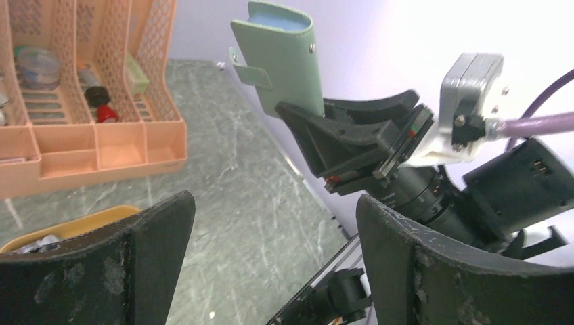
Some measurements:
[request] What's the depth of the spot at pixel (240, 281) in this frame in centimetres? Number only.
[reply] 55.6
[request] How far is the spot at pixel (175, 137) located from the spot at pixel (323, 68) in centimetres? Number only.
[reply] 43.1
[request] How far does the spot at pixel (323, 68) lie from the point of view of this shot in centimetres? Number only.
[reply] 79.0
